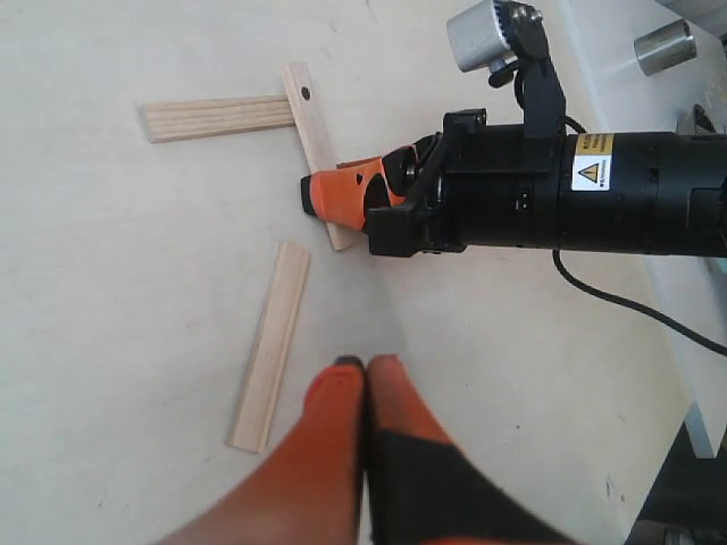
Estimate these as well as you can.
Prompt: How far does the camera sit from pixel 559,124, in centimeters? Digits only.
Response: 23.9

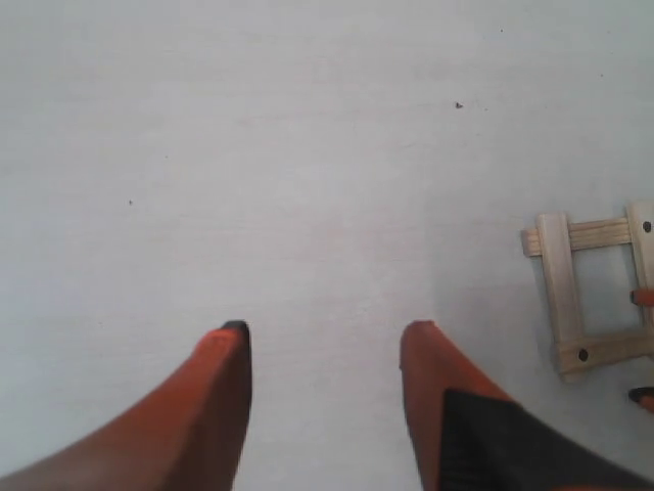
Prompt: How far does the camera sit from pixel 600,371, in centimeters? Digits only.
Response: 32.8

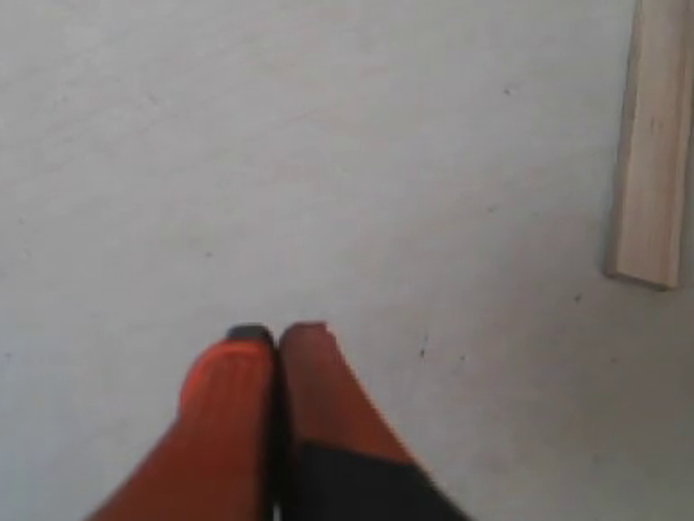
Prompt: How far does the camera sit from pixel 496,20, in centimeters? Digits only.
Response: 25.1

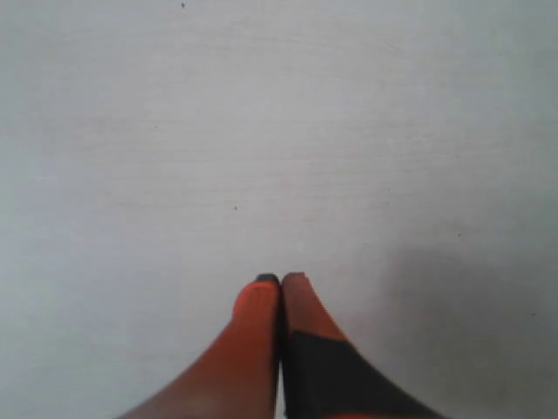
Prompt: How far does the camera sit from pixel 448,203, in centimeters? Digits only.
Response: 23.7

